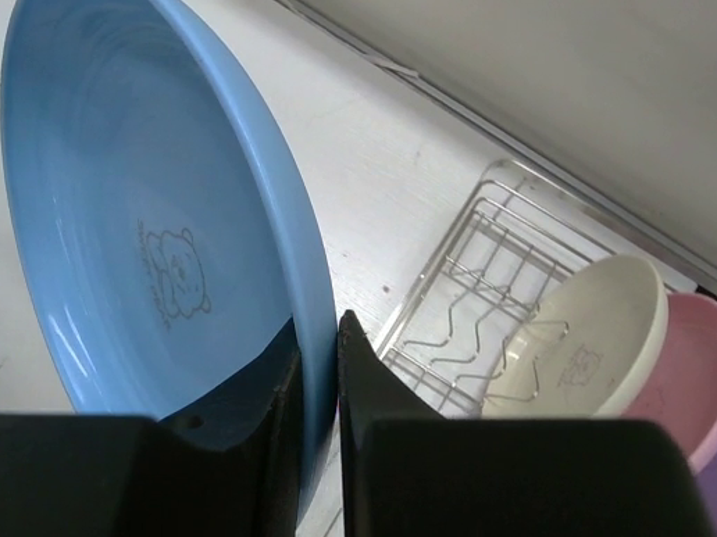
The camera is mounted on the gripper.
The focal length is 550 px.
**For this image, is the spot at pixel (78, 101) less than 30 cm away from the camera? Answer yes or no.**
yes

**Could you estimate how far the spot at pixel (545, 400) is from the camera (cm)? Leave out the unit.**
45.5

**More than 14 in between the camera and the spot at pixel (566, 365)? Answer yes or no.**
yes

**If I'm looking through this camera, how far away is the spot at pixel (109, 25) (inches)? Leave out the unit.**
6.6

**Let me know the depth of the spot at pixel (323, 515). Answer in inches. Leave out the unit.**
19.7

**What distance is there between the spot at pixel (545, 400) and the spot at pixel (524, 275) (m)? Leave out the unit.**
0.162

